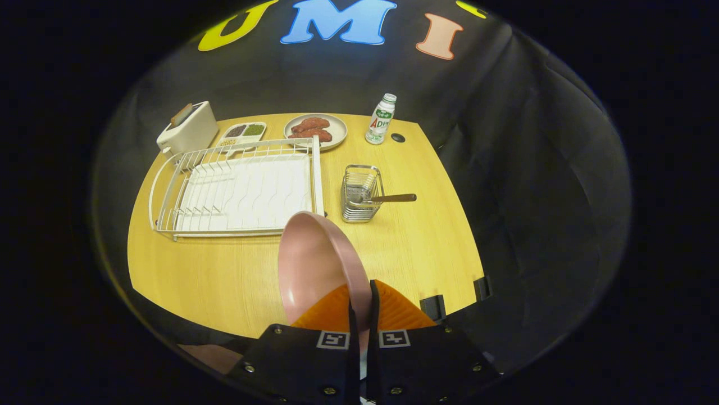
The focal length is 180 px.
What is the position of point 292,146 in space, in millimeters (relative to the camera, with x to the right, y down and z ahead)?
(-206, -209, 474)

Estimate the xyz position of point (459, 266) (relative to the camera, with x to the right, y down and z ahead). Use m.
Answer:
(0.233, 0.158, 0.389)

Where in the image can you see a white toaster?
(188, 128)

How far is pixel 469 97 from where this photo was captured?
23.70 inches

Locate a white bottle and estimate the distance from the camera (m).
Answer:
[381,119], 0.459 m

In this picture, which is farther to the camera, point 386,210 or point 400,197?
point 386,210

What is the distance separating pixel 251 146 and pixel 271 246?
0.943 feet

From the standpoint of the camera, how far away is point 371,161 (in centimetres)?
51.9

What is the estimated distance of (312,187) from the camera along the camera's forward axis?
1.407ft

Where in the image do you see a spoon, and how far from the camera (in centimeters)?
[390,198], 30.5 centimeters

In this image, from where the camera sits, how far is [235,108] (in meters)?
0.488

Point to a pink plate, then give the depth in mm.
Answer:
[312, 265], 214 mm

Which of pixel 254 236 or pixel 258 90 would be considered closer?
pixel 254 236

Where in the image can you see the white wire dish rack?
(236, 188)

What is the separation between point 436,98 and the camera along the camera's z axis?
0.618 meters

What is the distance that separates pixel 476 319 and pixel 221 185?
3.943 ft

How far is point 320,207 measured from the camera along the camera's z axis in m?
0.303

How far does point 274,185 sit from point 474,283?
56.6 centimetres

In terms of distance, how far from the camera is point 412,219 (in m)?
0.439

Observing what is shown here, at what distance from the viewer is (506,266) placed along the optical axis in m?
0.555

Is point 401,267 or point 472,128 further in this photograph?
point 472,128

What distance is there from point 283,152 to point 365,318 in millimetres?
506

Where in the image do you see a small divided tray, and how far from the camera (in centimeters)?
(242, 133), 45.9 centimeters
